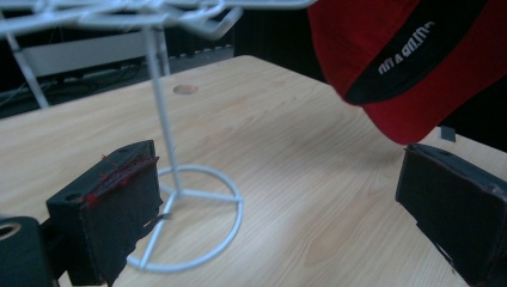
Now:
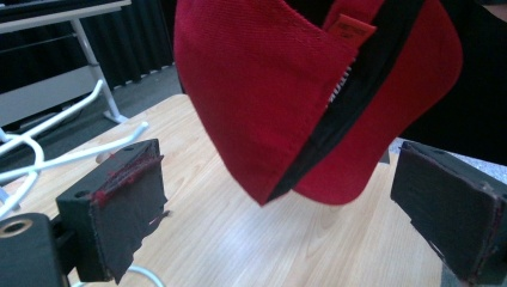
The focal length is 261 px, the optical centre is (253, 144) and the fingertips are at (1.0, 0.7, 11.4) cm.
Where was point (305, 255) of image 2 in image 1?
[367, 192]
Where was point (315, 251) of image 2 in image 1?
[377, 191]
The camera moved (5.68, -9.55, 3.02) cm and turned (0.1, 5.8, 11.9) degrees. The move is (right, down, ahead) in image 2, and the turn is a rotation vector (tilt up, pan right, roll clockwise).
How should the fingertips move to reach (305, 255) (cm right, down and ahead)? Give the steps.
Same point in image 1: (367, 192)
Lens distortion: small
With the camera's turn undone = (367, 192) rotated by (-0.1, -5.8, -11.9) degrees = (344, 170)
Shift in y = 170 - 255 = -85 px
Pixels from centre = 170 - 144 = 26 px
Depth = (focal length · move down - pixels from centre · move ahead) / shift = (261 · (-9.55) - 26 · 3.02) / (-85) = (-2492.55 - 78.52) / (-85) = -2571.07 / (-85) = 30.2 cm
Right of the camera ≈ 6.1 cm
Down from the camera ≈ 13.0 cm
Offset = (right, down, depth) - fingertips = (6.1, 13.0, 30.2) - (1.0, 0.7, 11.4) = (5.1, 12.3, 18.8) cm
Between the fingers? no
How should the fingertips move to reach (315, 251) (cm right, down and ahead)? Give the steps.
Same point in image 1: (377, 191)
Lens distortion: small
With the camera's turn undone = (377, 191) rotated by (-0.1, -5.8, -11.9) degrees = (353, 167)
Shift in y = 167 - 251 = -84 px
Pixels from centre = 167 - 144 = 23 px
Depth = (focal length · move down - pixels from centre · move ahead) / shift = (261 · (-9.55) - 23 · 3.02) / (-84) = (-2492.55 - 69.46) / (-84) = -2562.01 / (-84) = 30.5 cm
Right of the camera ≈ 7.2 cm
Down from the camera ≈ 12.7 cm
Offset = (right, down, depth) - fingertips = (7.2, 12.7, 30.5) - (1.0, 0.7, 11.4) = (6.2, 12.0, 19.1) cm
Between the fingers? no
